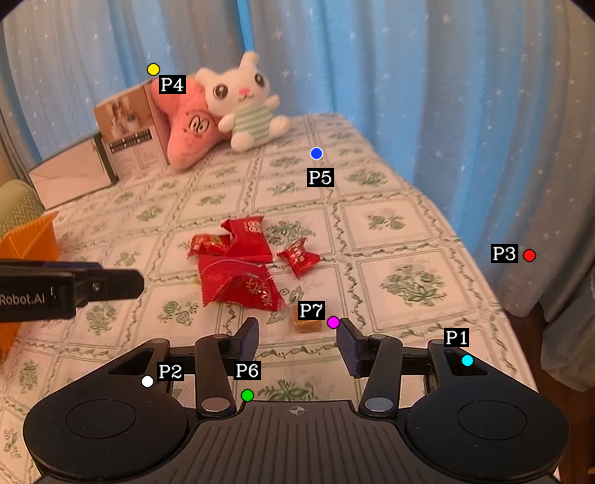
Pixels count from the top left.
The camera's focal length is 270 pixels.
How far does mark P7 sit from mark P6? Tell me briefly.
8.2 cm or so.
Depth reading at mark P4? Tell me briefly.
Roughly 60.1 cm.
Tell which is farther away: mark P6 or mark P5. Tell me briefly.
mark P5
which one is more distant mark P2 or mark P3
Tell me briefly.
mark P3
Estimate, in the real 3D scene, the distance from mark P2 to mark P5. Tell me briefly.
Looks like 41.2 cm.
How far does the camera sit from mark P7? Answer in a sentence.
It's about 20.2 cm away.
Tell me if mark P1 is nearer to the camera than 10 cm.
Yes
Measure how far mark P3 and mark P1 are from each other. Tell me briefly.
About 105.0 cm.
